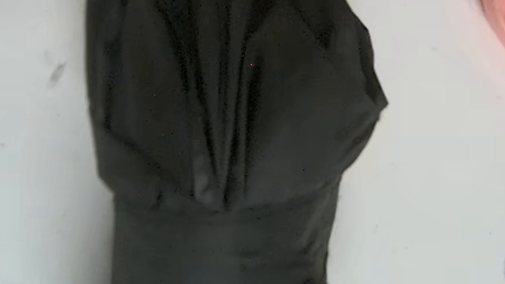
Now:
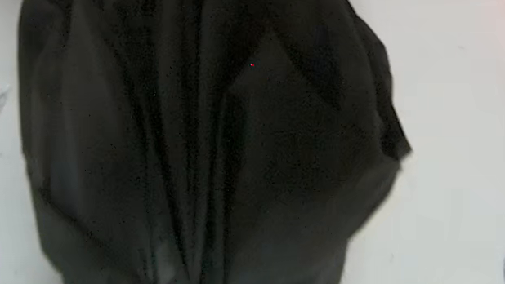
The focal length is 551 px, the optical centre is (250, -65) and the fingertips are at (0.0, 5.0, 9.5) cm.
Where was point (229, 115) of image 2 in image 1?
[251, 58]
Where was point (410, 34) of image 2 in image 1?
[392, 34]
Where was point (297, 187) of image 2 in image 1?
[300, 118]
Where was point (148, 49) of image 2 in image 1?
[189, 17]
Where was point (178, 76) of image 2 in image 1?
[213, 32]
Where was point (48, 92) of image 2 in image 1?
[110, 51]
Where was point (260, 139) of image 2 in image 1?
[274, 80]
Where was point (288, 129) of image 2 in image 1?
[295, 73]
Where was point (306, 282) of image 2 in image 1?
[307, 201]
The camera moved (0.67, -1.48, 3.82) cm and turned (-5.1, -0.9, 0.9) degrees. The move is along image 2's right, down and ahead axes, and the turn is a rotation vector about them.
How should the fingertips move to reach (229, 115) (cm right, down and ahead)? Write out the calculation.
Same point in image 1: (251, 58)
Lens distortion: small
Without the rotation = (251, 58) rotated by (5.1, 0.9, -0.9) degrees = (261, 7)
Shift in y = 7 - 115 = -108 px
Pixels from centre = 7 - (-65) = 72 px
Depth = (focal length · move down - pixels from centre · move ahead) / shift = (551 · (-1.48) - 72 · 3.82) / (-108) = (-815.48 - 275.04) / (-108) = -1090.52 / (-108) = 10.1 cm
Right of the camera ≈ -0.4 cm
Down from the camera ≈ 3.1 cm
Offset = (right, down, depth) - fingertips = (-0.4, 3.1, 10.1) - (0.0, 5.0, 9.5) = (-0.4, -1.9, 0.6) cm
Would the fingertips close on that exact spot? maybe
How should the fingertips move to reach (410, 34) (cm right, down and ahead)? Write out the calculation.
Same point in image 1: (392, 34)
Lens distortion: small
Without the rotation = (392, 34) rotated by (5.1, 0.9, -0.9) degrees = (401, -18)
Shift in y = -18 - 34 = -52 px
Pixels from centre = -18 - (-65) = 47 px
Depth = (focal length · move down - pixels from centre · move ahead) / shift = (551 · (-1.48) - 47 · 3.82) / (-52) = (-815.48 - 179.54) / (-52) = -995.02 / (-52) = 19.1 cm
Right of the camera ≈ 5.5 cm
Down from the camera ≈ 3.2 cm
Offset = (right, down, depth) - fingertips = (5.5, 3.2, 19.1) - (0.0, 5.0, 9.5) = (5.5, -1.8, 9.6) cm
Would the fingertips close on that exact spot? no
